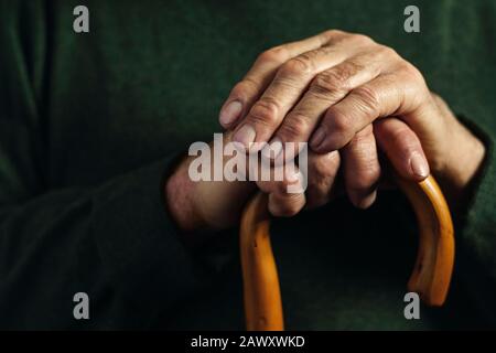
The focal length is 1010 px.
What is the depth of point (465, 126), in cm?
72.4
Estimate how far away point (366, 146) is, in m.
0.64
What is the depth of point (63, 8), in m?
0.80
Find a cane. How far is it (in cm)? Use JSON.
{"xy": [419, 281], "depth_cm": 63.4}
